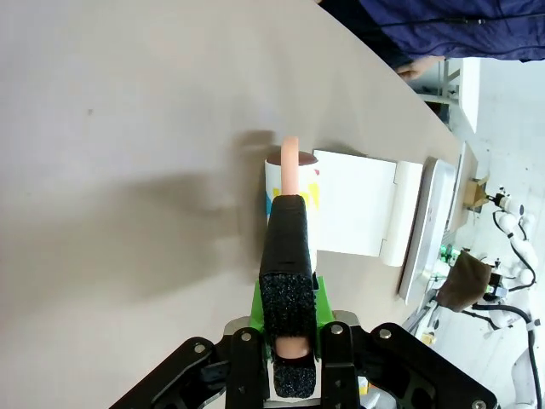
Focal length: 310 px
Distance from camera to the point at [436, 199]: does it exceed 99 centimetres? No
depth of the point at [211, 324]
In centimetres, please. It's roughly 25.2 centimetres from the lens.
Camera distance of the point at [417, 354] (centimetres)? It's 9.0 centimetres away.
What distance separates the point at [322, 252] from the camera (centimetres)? About 36.1 centimetres.
